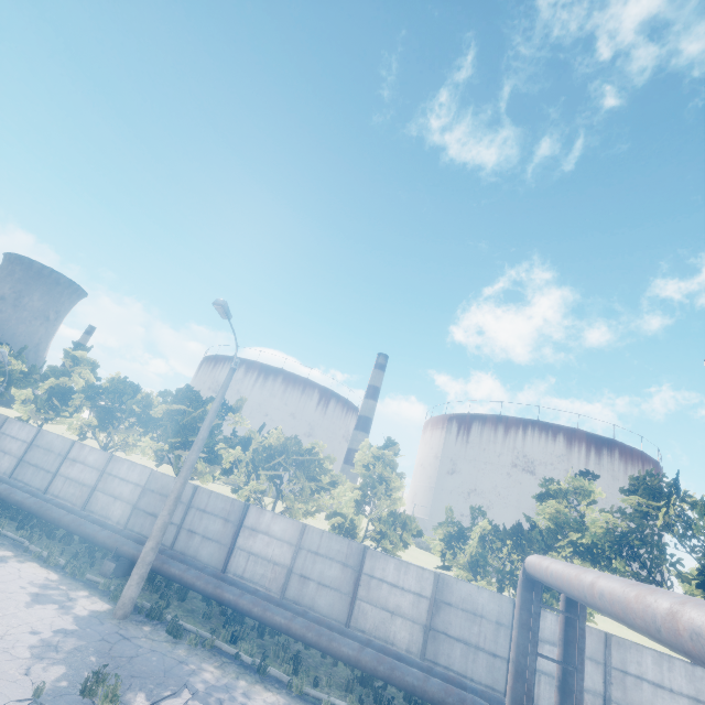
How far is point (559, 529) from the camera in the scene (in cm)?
1906

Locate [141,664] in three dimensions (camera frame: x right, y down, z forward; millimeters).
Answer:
(-5400, 7994, 9023)

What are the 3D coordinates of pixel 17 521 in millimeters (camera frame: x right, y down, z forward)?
(-15329, 7727, 16109)

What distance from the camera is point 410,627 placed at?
13172 mm

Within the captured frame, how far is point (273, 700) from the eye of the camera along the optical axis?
932 cm

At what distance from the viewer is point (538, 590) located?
8867 millimetres

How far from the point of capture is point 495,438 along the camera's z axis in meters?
75.0

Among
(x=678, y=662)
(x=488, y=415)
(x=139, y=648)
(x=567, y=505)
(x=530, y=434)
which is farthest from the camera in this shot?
(x=488, y=415)

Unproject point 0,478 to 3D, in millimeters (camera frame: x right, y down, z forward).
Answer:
(-17441, 6251, 17469)

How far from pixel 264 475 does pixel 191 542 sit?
641cm

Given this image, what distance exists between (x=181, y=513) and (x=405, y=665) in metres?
11.7

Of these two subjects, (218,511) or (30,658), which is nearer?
(30,658)

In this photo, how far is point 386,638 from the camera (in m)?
13.2

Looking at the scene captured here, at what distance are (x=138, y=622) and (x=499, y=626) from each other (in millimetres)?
12203

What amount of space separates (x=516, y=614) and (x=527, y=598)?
514 mm

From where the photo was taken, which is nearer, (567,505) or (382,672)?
(382,672)

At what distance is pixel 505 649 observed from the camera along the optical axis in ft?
40.9

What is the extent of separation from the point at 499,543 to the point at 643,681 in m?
6.62

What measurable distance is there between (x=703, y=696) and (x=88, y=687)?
17.3m

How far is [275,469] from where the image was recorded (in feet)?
67.5

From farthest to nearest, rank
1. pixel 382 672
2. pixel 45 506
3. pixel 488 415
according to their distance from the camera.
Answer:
pixel 488 415, pixel 45 506, pixel 382 672

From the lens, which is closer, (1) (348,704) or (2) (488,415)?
(1) (348,704)

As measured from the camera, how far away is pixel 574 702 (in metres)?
7.93
